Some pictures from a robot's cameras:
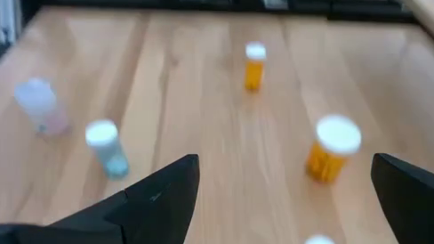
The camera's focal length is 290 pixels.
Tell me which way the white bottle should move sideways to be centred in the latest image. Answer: right
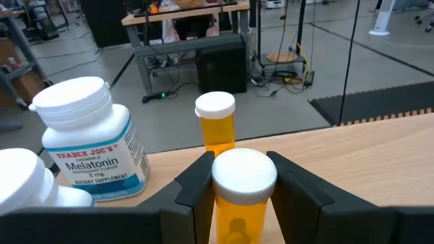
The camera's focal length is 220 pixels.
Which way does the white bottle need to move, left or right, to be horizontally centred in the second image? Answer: right
